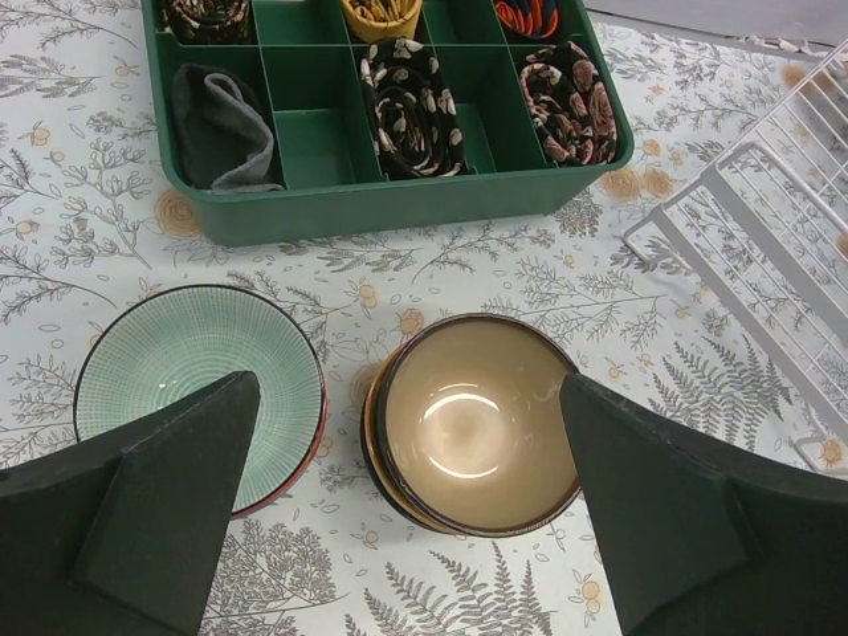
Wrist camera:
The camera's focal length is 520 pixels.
Query: How far do I need to slide sideways to line up with the green divided tray near (301, 65) in m?
Result: 0.08 m to the left.
Query: how much to nudge the hand left or right for the tan bowl near (472, 440)
[m]
Result: 0.04 m to the right.
Query: Could you work out how far sideways the hand has to go to line up with the rack near (758, 224) in m?
Result: 0.23 m to the right.
Query: How far must I translate sideways so my jaws align with the teal patterned bowl near (192, 334) in m?
Result: 0.12 m to the left.
Query: Would moving the gripper 0.2 m in its pointing direction leave it still before the teal patterned bowl near (192, 334)?
Result: Nope.
